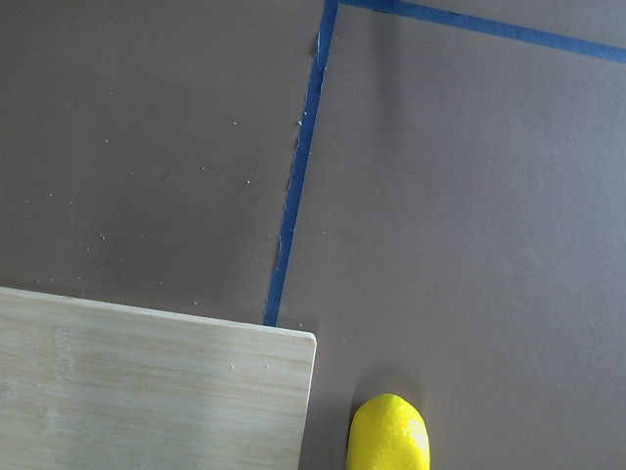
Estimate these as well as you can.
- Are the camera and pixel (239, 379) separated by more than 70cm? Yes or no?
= no
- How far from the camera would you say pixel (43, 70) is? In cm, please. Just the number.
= 32.5
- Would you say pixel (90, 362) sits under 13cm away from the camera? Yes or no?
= no
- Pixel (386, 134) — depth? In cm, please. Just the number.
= 33.2
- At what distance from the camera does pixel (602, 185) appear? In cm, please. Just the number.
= 33.8
